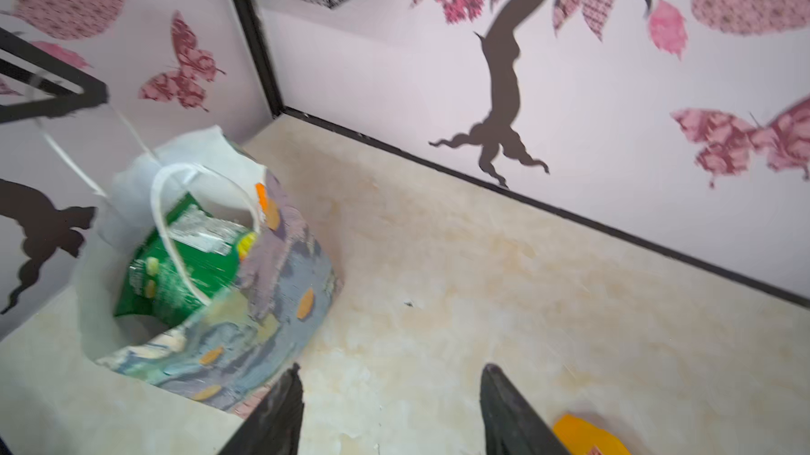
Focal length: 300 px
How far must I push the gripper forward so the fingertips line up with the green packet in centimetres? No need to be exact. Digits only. 20
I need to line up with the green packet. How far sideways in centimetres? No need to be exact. left by 18
